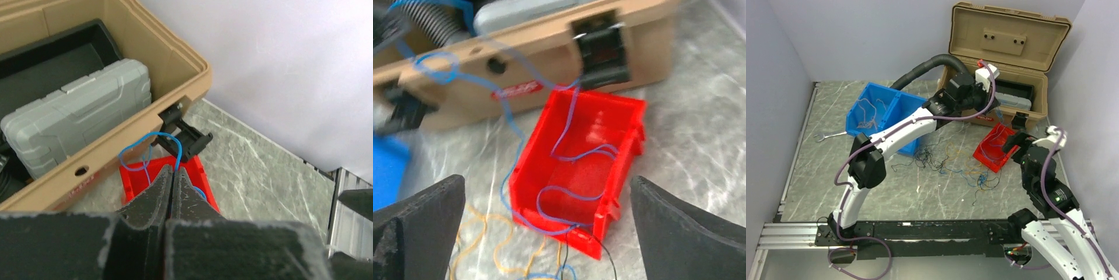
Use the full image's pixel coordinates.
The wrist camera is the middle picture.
Along the gripper's pointing direction, the red bin at x=604, y=116 lies ahead of the fingertips by 20cm.
With respect to the fingers, the red bin at x=604, y=116 is located on the right.
